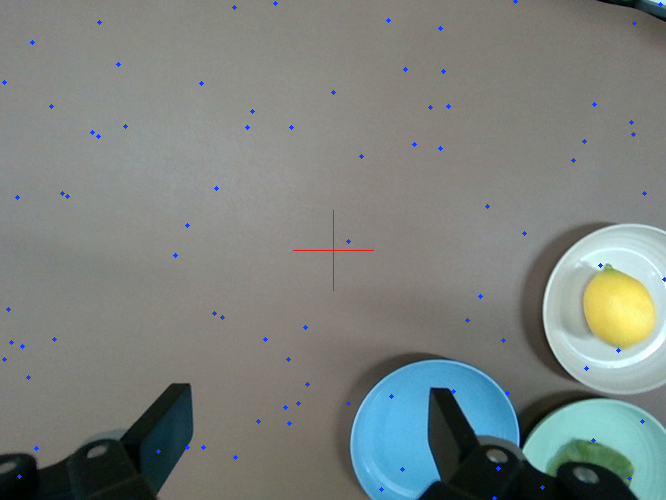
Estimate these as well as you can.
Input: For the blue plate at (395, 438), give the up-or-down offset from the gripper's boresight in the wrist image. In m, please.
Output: Down: 0.185 meters.
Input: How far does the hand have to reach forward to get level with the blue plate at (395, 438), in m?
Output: 0.303 meters.
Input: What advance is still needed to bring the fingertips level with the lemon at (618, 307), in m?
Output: 0.266 meters.
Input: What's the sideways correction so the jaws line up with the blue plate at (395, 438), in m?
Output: Right: 0.081 meters.
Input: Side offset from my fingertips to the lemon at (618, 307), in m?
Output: Right: 0.314 meters.
